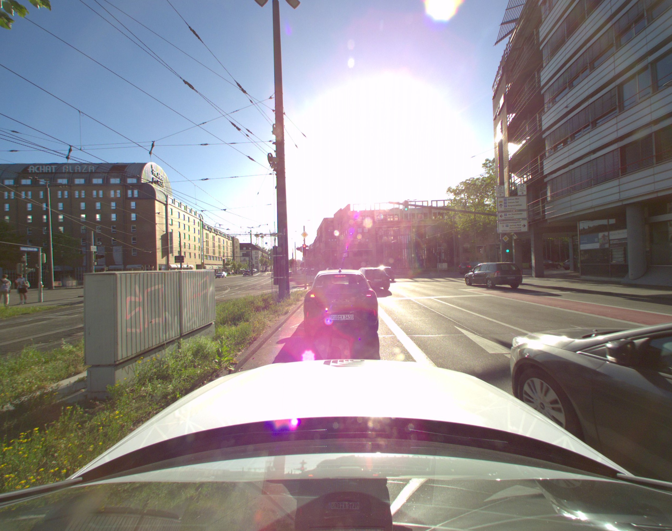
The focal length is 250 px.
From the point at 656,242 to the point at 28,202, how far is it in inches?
3946

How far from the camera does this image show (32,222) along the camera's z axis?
5802 cm

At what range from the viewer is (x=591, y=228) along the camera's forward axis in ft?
57.7

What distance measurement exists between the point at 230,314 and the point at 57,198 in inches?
3259

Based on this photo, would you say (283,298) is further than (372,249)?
No

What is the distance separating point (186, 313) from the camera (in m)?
4.28

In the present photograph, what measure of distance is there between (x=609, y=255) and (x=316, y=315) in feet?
68.8

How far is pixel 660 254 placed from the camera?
12895mm

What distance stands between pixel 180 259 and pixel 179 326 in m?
70.3

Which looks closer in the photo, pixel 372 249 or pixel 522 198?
pixel 522 198

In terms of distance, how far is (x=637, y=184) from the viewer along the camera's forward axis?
12.4 meters

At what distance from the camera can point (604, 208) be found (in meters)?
14.2

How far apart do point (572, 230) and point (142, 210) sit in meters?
77.7

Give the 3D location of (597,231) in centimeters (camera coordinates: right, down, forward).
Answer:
(1748, -220, 1710)

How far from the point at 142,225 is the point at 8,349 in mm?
67318

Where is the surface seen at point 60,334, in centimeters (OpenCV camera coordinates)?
(-819, 202, 734)

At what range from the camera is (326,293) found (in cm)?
549

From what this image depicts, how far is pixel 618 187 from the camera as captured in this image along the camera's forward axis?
1333cm

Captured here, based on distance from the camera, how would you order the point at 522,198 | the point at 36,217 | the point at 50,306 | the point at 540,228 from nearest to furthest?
the point at 50,306 → the point at 522,198 → the point at 540,228 → the point at 36,217

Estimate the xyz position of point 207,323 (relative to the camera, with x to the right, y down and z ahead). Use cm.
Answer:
(-264, 117, 499)

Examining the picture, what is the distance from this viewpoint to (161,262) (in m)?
62.2

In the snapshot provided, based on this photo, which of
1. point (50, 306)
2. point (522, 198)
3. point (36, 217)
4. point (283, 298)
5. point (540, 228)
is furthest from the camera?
point (36, 217)

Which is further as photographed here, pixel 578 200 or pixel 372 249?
pixel 372 249
